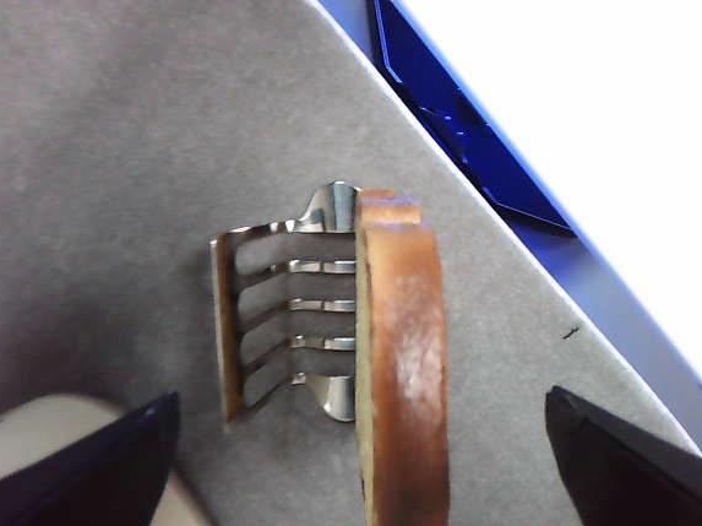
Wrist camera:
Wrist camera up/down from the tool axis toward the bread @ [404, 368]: up
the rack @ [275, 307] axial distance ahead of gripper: 14.7 centimetres
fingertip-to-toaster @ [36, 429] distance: 18.6 centimetres
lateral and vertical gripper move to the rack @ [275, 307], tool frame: 4.4 centimetres to the left, 3.0 centimetres down
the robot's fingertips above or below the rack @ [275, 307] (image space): below
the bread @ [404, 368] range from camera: 11.8 centimetres
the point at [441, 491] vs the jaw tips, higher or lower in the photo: lower
